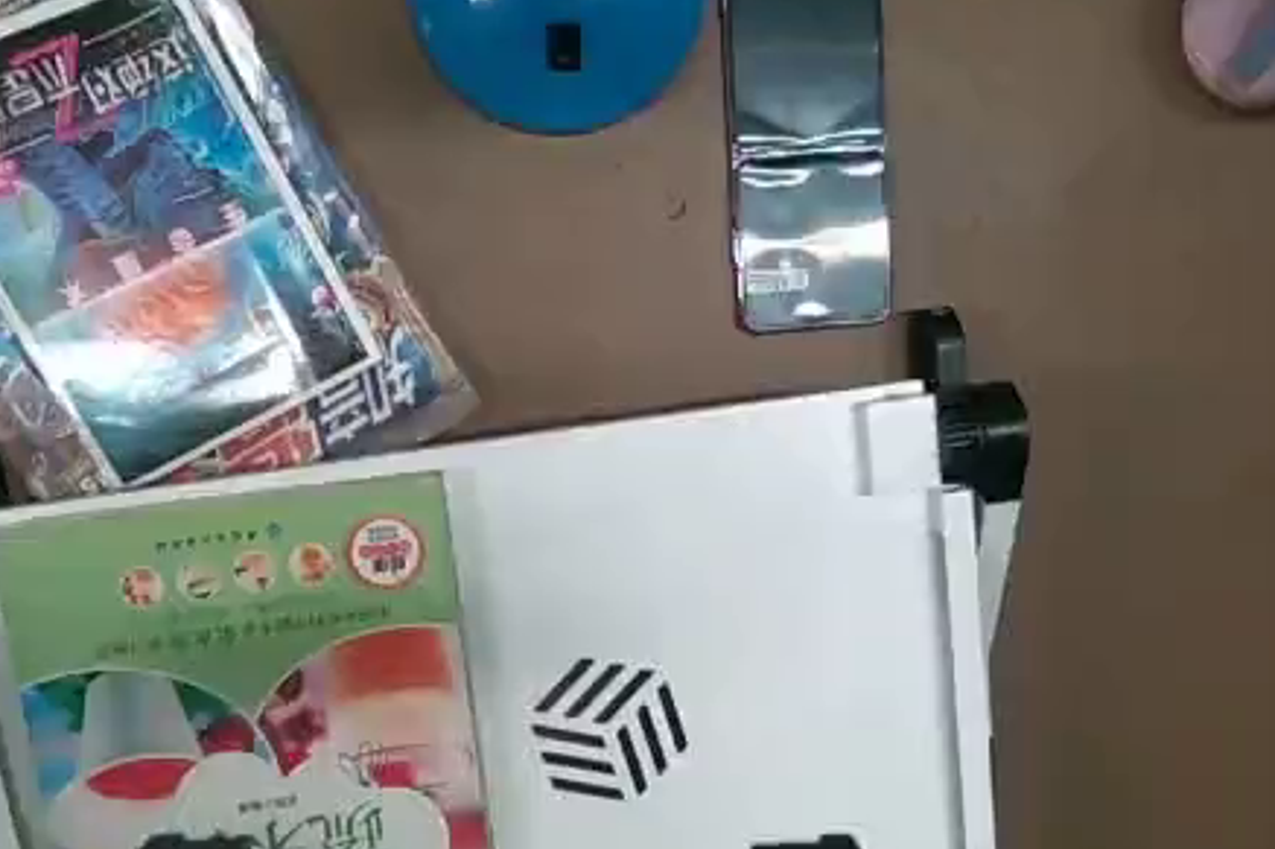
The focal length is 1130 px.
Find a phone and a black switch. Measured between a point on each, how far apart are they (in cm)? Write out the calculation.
Phone: at (806, 71), depth: about 53.0 cm
Black switch: at (558, 36), depth: about 49.6 cm
Difference in the image plane: about 11.6 cm
Depth difference = 53.0 - 49.6 = 3.4 cm
Total distance = sqrt(difference in the image plane^2 + depth difference^2) = sqrt(11.6^2 + 3.4^2) = 12.1 cm
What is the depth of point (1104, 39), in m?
0.536
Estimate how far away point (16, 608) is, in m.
0.439
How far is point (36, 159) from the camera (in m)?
0.501
